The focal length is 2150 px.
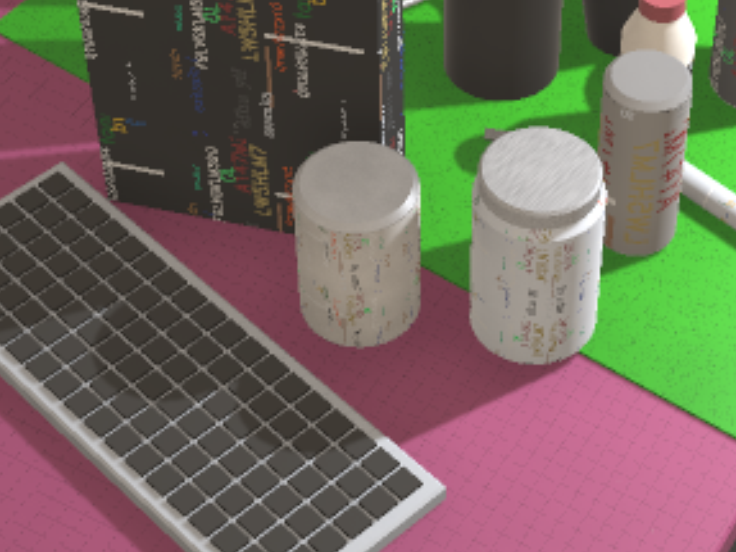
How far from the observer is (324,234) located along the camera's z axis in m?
1.235

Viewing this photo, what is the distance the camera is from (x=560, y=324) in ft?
4.139

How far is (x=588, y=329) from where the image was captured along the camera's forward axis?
128.8 centimetres

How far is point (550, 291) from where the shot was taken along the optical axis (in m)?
1.236

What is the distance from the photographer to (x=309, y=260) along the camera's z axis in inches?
49.79

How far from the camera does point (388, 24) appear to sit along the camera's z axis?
1.240 meters

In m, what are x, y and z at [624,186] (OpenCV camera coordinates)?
(0.156, -0.054, 1.301)

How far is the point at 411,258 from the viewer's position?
126.9 cm

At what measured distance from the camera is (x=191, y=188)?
4.463 feet

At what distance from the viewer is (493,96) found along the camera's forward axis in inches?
56.73
